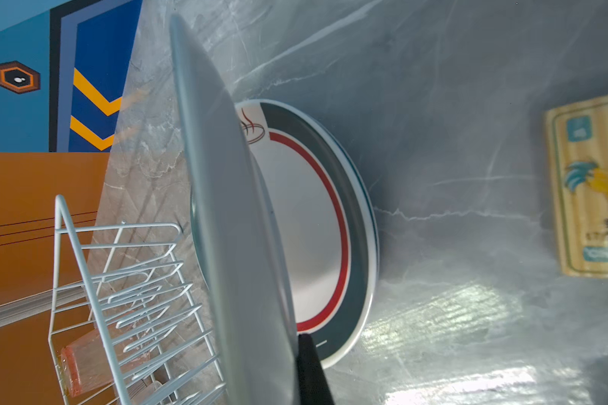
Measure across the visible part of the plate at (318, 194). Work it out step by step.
True span ≈ 13.3 cm
Edge pixels: (289, 106), (355, 342)
Apparent span = sqrt((355 - 289)^2 + (342 - 106)^2) = 245 px
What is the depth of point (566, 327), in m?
0.110
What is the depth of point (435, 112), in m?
0.130
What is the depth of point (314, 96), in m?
0.175
